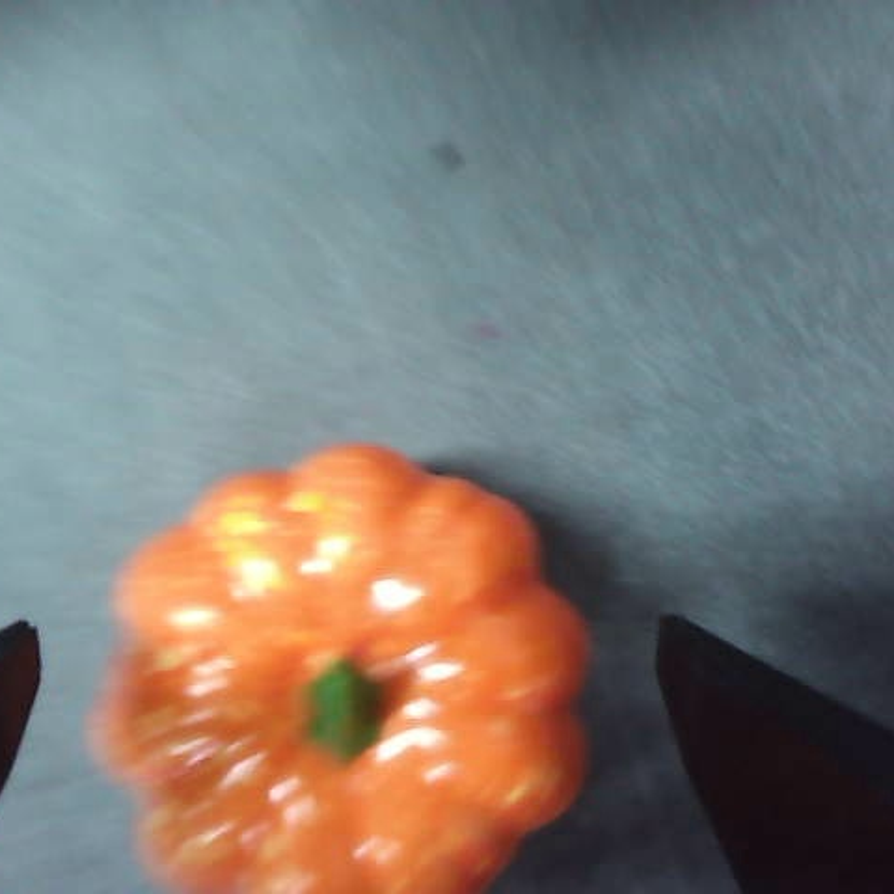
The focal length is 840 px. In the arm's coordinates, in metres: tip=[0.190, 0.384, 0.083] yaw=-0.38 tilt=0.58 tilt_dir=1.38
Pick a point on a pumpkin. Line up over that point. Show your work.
Pumpkin: at (341, 671)
Where the gripper would land: (357, 644)
Offset right in the picture ≈ -0.002 m
Offset up in the picture ≈ -0.003 m
Picture right, in the arm's axes = (cos(yaw), sin(yaw)) = (cos(-0.38), sin(-0.38)) = (0.929, -0.371)
Picture up, in the arm's axes = (-sin(yaw), cos(yaw)) = (0.371, 0.929)
Move = offset right × picture right + offset up × picture up = -0.002 × (0.929, -0.371) + (-0.003) × (0.371, 0.929) = (-0.003, -0.002) m
Goal = tip + move = (0.190, 0.384) + (-0.003, -0.002) = (0.187, 0.382) m
Distance to move = √((-0.003)² + (-0.002)²) = 0.004 m
Lined up already (within 0.02 m)? 0.004 < 0.02, so yes
